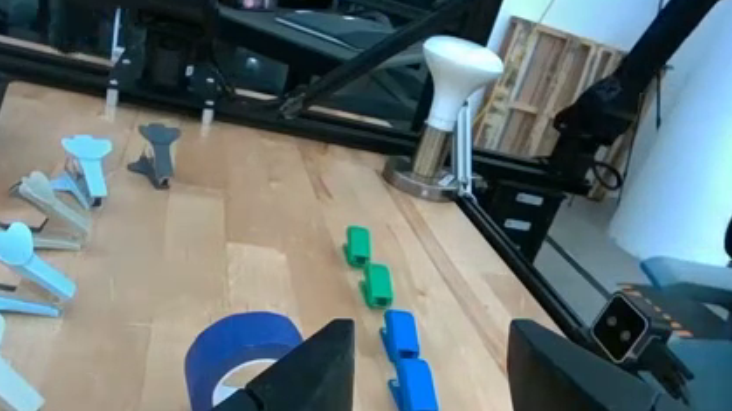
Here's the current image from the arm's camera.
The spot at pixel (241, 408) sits 67 millimeters from the camera.
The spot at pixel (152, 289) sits 384 millimeters from the camera.
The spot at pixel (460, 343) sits 435 millimeters from the camera.
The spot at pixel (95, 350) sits 317 millimeters from the camera.
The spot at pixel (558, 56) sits 3629 millimeters from the camera.
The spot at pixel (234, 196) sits 550 millimeters from the camera.
